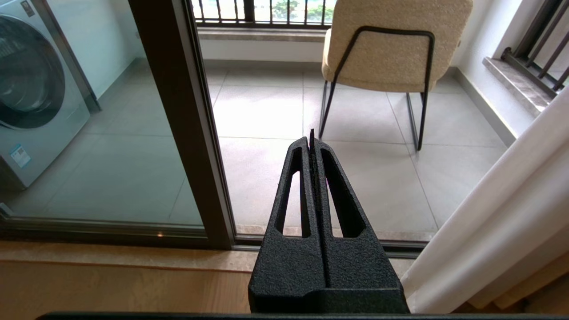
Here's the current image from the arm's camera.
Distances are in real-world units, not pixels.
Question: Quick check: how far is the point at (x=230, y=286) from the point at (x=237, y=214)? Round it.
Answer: 0.3 metres.

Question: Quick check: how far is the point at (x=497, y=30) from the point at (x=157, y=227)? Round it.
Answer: 2.2 metres.

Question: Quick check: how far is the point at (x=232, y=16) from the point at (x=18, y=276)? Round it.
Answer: 2.1 metres.

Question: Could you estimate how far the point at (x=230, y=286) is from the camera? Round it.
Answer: 1.1 metres.

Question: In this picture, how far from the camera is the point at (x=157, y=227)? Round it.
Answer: 1.2 metres.

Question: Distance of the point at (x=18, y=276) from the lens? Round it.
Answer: 1.1 metres.

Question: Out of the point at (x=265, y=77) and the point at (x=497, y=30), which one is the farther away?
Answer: The point at (x=265, y=77).

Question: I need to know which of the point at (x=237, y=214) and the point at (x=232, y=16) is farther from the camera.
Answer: The point at (x=232, y=16).

